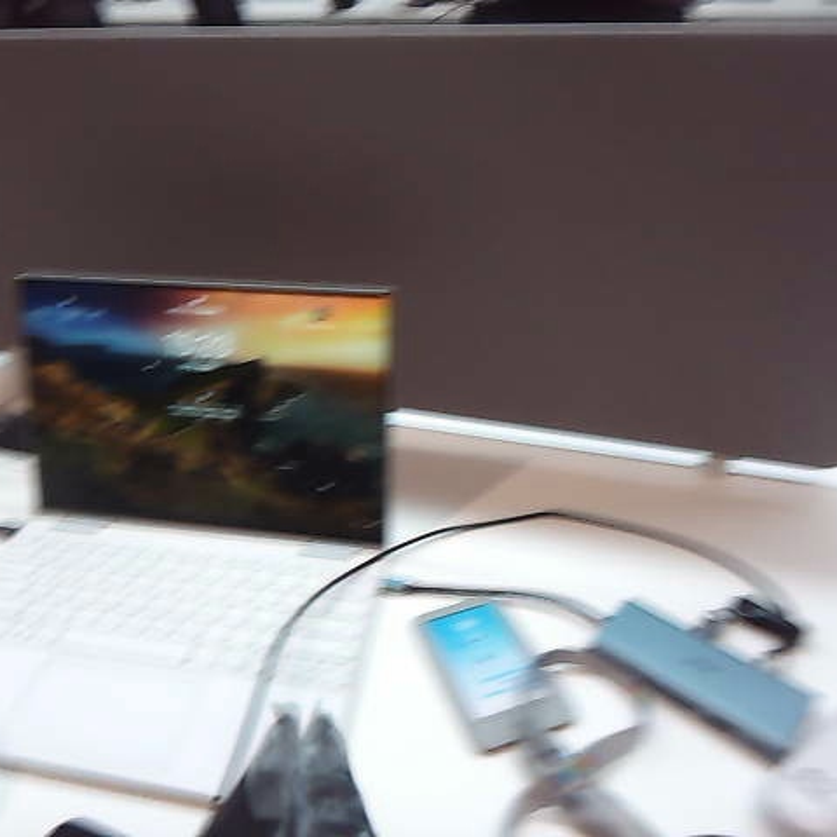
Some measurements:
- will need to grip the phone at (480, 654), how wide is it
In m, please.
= 0.059
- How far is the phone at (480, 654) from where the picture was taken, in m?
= 0.520
